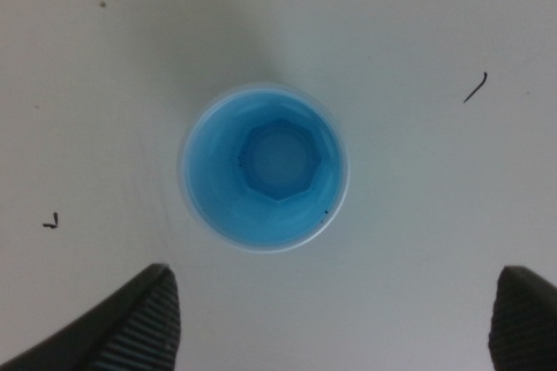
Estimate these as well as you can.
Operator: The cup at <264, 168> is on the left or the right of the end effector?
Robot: Left.
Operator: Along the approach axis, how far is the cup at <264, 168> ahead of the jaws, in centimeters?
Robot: Around 18.1 centimeters.
